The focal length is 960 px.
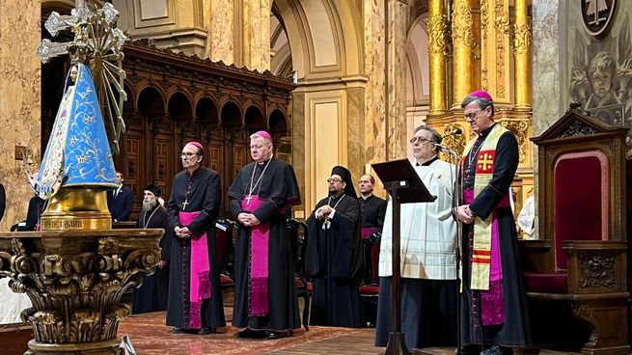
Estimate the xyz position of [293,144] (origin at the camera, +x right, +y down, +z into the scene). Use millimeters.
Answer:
(-428, -642, 18562)

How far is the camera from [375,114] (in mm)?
18203

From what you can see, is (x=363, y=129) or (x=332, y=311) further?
(x=363, y=129)

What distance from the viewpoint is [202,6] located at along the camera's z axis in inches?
539

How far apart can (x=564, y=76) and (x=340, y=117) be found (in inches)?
430

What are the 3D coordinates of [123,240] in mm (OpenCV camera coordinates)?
(-746, 244, 3721)

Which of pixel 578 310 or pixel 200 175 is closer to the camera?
pixel 578 310

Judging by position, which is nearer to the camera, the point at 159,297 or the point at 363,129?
the point at 159,297

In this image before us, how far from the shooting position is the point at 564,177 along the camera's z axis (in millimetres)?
6926

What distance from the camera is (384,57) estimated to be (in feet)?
61.0

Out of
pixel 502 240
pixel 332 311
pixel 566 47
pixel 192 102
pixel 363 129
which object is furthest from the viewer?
pixel 363 129

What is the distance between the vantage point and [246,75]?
46.0 ft

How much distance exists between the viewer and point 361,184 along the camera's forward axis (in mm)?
9797

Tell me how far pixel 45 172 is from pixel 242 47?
1089cm

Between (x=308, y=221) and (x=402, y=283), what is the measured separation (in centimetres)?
268

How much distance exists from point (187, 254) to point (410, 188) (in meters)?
2.78

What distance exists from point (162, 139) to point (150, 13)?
2.18m

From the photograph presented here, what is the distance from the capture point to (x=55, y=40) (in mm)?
11078

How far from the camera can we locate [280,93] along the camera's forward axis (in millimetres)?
15062

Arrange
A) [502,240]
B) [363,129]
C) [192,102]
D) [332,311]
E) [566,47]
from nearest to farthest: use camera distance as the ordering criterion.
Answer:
[502,240]
[566,47]
[332,311]
[192,102]
[363,129]

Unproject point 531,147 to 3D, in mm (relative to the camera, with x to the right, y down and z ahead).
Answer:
(4263, -602, 19062)

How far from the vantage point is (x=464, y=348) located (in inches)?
247

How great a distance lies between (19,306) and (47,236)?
1.75 meters
